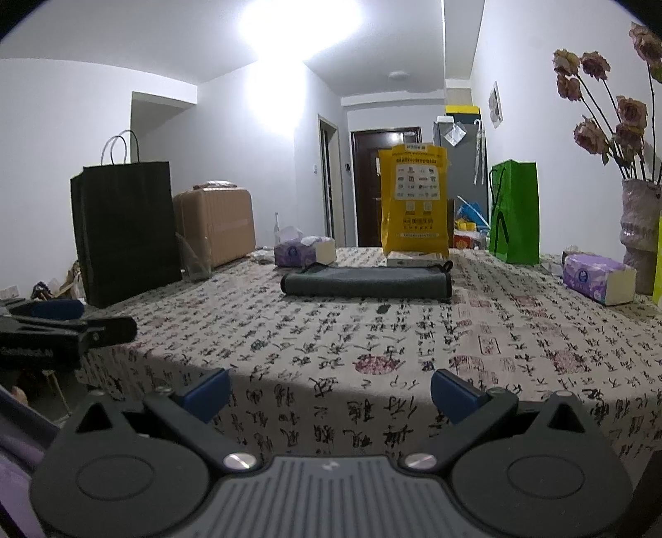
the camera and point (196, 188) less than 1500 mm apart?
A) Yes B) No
A
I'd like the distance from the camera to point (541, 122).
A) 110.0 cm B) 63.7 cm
A
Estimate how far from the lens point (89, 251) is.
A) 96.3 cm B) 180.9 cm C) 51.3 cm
C
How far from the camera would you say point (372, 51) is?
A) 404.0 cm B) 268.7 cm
B
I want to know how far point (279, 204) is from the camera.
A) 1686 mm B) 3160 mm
B
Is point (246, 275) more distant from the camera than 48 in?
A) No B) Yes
A
